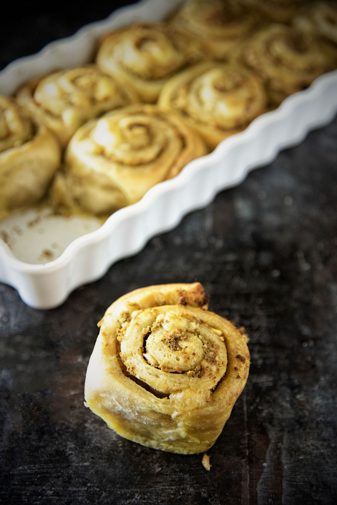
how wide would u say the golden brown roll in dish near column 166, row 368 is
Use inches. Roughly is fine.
3 in, roughly.

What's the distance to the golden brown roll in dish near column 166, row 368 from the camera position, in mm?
That's 299 mm.

